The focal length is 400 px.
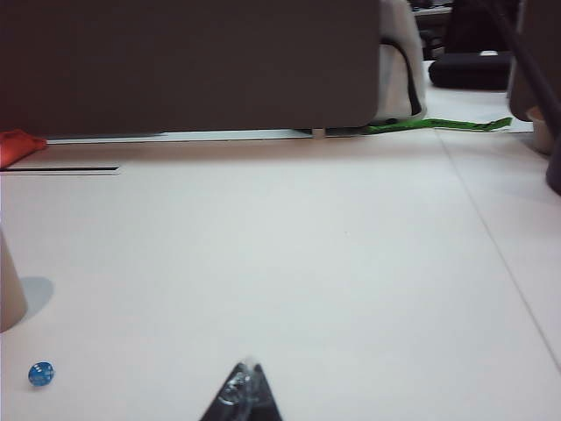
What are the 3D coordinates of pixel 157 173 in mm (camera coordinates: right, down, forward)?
(-201, -56, 627)

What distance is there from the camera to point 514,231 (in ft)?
1.336

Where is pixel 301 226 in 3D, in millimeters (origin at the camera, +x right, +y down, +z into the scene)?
(18, 20, 449)

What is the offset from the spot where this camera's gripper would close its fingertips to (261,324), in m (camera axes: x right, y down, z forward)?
(-0.010, 0.056, 0.225)

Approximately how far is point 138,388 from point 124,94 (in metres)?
0.575

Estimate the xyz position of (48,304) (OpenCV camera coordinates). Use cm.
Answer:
(-21.6, 8.7, 36.5)

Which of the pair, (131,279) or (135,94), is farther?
(135,94)

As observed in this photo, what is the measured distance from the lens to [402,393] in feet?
0.844

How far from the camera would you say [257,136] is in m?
0.747

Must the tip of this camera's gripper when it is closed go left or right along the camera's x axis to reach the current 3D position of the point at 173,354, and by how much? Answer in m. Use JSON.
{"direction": "left", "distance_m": 0.075}

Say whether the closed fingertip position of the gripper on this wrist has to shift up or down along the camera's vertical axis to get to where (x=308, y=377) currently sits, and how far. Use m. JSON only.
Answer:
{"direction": "down", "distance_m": 0.078}

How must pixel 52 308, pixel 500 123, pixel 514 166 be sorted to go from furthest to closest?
pixel 500 123 → pixel 514 166 → pixel 52 308

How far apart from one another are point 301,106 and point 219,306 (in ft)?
1.405

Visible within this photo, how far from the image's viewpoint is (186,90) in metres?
0.691

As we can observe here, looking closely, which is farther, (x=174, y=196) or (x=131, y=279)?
(x=174, y=196)

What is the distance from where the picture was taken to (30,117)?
76.5cm

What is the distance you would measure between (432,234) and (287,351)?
0.209m

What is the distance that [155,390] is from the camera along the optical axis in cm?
27.5

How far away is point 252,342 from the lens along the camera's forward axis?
306 millimetres

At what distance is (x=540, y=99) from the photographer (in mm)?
522

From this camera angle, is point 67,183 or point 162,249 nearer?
point 162,249

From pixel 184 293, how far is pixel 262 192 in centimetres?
20.7

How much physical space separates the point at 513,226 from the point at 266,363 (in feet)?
0.969

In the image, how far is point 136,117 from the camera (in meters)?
0.733

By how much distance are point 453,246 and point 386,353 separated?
0.515ft

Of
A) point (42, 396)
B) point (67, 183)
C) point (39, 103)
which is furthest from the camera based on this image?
point (39, 103)

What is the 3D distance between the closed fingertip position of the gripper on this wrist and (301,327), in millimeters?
227
